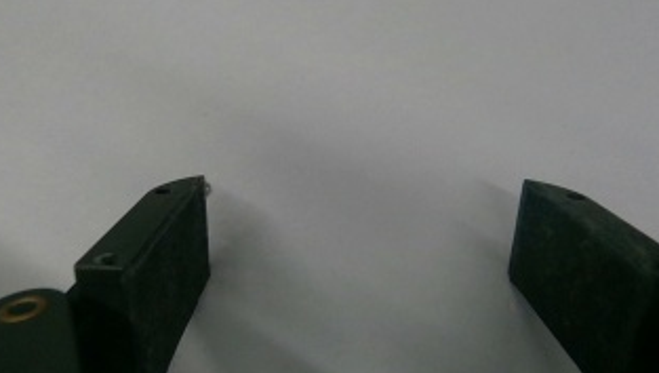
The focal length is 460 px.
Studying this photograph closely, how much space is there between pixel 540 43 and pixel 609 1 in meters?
0.035

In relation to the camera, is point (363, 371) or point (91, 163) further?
point (91, 163)

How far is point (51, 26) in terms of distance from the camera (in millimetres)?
139

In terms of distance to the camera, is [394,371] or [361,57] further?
[361,57]

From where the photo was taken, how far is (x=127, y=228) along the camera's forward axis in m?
0.066

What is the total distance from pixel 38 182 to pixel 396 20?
4.49 inches

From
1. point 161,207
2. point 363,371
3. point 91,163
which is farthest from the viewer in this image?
point 91,163

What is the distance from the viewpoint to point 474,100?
0.132m

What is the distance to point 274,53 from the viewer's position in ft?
0.451

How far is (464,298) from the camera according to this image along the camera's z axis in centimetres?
10.4

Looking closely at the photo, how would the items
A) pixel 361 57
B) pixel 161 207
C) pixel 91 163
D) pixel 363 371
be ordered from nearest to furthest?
pixel 161 207 < pixel 363 371 < pixel 91 163 < pixel 361 57

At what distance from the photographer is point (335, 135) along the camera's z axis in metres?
0.124

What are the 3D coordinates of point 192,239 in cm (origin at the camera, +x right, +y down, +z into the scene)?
(-2.4, 0.9, 7.9)

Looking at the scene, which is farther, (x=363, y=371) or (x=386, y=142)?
(x=386, y=142)

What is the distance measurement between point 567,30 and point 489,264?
3.47 inches

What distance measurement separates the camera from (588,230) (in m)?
0.072

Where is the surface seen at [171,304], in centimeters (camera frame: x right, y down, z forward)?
(-2.4, 1.8, 7.0)

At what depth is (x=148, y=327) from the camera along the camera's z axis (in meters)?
0.063

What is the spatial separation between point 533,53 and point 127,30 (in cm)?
12.7

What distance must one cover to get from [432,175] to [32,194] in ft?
0.331

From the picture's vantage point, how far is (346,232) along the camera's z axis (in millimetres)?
110

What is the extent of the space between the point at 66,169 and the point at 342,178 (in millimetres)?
71

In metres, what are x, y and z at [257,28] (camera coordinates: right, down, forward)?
(-0.023, -0.050, 0.143)
